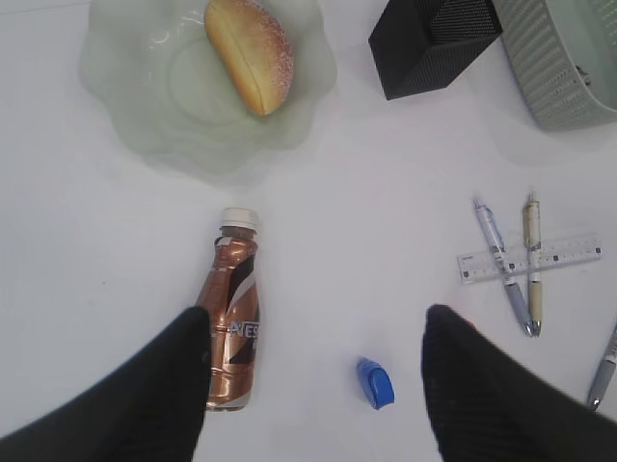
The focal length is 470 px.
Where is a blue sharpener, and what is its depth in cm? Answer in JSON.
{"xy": [373, 379], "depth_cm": 41.0}
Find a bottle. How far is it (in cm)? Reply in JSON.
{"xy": [228, 297], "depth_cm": 38.5}
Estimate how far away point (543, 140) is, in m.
0.519
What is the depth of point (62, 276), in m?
0.418
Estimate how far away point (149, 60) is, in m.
0.457
